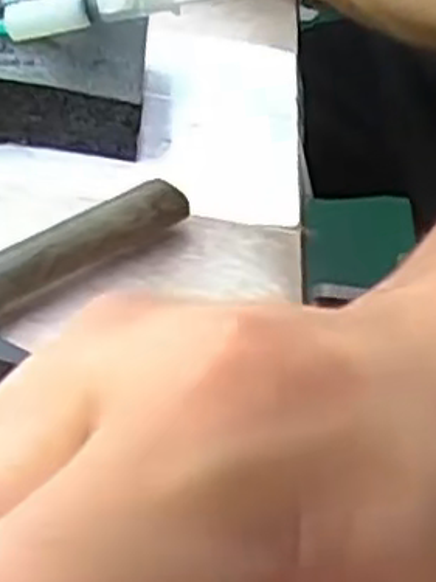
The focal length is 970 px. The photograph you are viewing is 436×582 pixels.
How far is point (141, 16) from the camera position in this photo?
1.486 feet

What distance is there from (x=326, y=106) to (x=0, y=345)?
0.634m

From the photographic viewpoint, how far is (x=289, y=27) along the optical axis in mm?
577

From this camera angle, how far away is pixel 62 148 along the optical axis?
44.9 cm

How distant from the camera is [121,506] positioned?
11.0 cm

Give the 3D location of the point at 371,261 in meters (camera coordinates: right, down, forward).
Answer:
(0.160, -0.031, 1.020)

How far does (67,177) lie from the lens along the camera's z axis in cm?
44.0

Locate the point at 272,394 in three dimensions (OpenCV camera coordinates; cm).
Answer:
(0.7, 1.3, 11.8)

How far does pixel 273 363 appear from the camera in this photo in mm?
120

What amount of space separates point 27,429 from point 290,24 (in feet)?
1.608

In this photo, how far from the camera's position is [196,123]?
609 millimetres

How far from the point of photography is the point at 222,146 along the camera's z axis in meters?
0.632

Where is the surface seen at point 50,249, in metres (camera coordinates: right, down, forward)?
(-0.062, -0.015, 0.361)

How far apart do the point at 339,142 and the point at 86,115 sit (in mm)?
534

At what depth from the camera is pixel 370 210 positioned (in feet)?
3.269

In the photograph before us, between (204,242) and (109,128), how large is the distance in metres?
0.075

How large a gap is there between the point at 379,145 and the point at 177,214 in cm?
58.1

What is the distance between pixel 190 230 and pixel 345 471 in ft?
0.965
